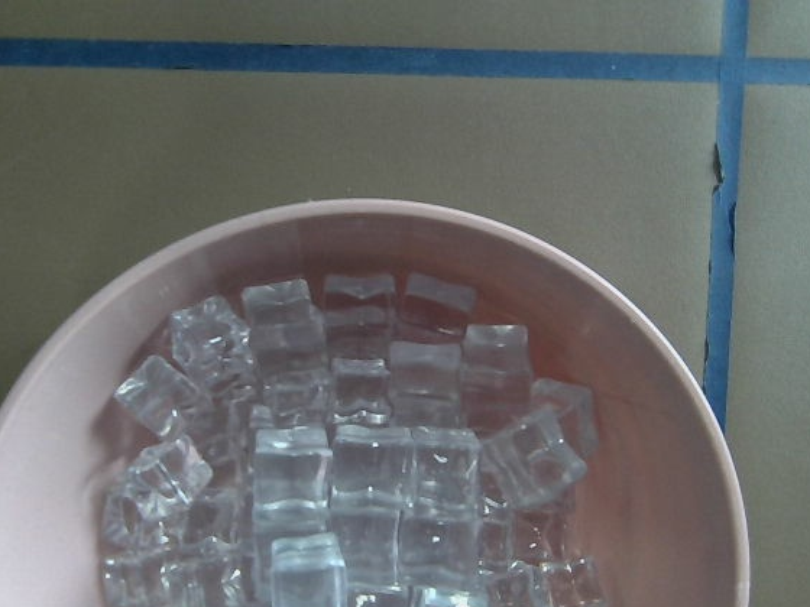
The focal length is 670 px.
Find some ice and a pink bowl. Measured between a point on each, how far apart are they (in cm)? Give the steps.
Ice: at (308, 567), depth ≈ 20.8 cm
Pink bowl: at (661, 526), depth ≈ 20.3 cm
Gap across the image ≈ 10.8 cm
Depth gap = 20.8 - 20.3 = 0.5 cm
Distance = √(gap across the image² + depth gap²) = √(10.8² + 0.5²) = 10.8 cm
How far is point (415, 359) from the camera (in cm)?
21.1
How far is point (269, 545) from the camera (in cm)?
20.8
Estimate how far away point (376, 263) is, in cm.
20.7
